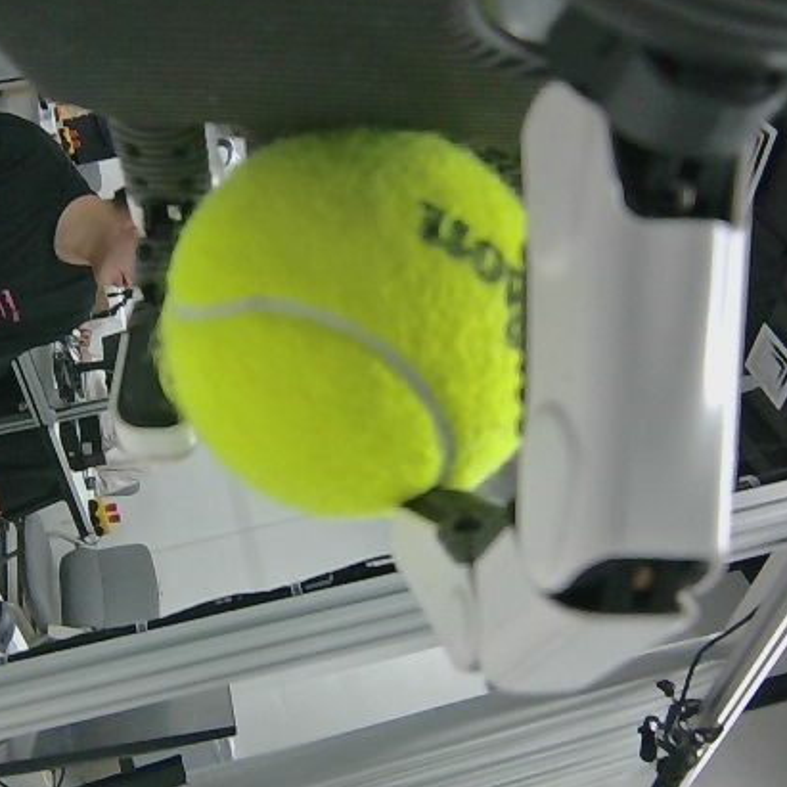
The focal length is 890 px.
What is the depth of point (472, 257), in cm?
11.0
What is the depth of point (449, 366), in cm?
11.0
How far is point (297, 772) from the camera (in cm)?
230.4
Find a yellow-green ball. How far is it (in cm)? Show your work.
Location: (343, 330)
Edges: (336, 514), (346, 133)
Apparent span = sqrt((346 - 336)^2 + (514 - 133)^2) = 381 px
Real span: about 5.1 cm
Distance = focal length * real span / apparent span = 890 * 5.1 / 381 = 11.9 cm
